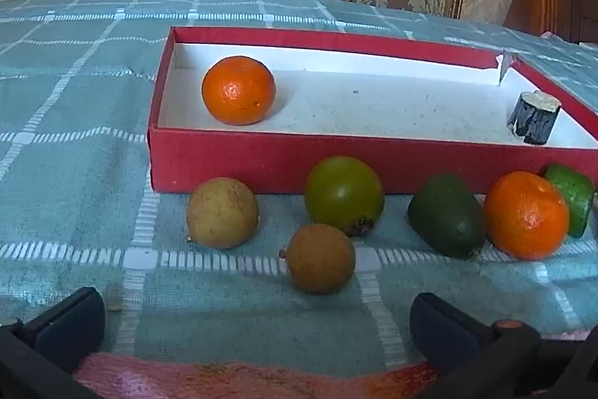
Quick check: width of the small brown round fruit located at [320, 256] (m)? 0.025m
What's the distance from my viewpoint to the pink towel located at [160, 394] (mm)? 115mm
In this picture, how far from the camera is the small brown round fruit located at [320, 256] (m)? 0.163m
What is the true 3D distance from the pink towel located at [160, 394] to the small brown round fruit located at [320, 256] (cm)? 7.5cm
